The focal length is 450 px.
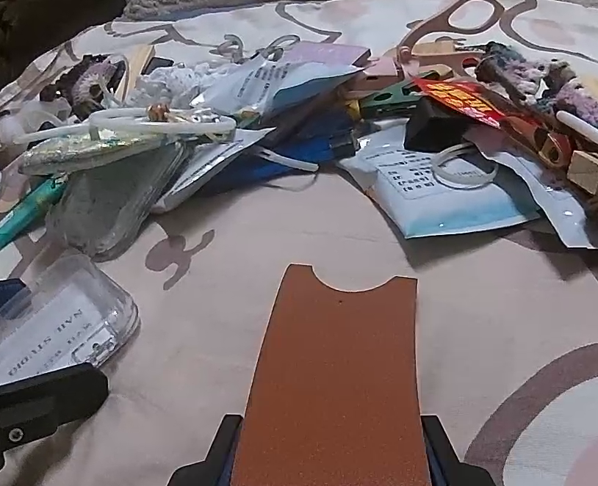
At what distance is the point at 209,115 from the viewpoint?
0.247m

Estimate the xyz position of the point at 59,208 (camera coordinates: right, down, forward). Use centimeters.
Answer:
(-13.8, -2.4, 23.7)

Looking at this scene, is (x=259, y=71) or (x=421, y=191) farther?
(x=259, y=71)

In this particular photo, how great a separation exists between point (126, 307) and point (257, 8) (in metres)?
0.461

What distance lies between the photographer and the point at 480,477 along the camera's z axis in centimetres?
8.0

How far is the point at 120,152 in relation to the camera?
19.4 cm

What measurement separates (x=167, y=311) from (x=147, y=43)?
0.476m

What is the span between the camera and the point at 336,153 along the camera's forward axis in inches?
8.62

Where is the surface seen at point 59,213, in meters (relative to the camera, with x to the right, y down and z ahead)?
(-0.137, -0.021, 0.235)

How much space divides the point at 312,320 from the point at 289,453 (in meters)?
0.047

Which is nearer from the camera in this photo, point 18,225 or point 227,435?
point 227,435

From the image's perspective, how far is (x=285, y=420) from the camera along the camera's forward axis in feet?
0.336

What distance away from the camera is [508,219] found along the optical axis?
0.538 feet

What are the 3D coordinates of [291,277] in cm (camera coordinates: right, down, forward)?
(-0.3, 1.2, 15.3)

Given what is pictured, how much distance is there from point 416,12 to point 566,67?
0.790 feet

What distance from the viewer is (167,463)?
0.369ft

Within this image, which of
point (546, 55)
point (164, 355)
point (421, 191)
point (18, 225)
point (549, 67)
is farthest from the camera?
point (546, 55)

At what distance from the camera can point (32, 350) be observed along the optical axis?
0.517 feet

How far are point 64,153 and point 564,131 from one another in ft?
0.711

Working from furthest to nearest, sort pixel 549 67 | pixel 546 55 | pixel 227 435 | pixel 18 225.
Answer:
1. pixel 546 55
2. pixel 18 225
3. pixel 549 67
4. pixel 227 435

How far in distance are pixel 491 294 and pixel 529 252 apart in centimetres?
2.8

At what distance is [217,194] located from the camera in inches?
8.74

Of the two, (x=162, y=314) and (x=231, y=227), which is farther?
(x=231, y=227)
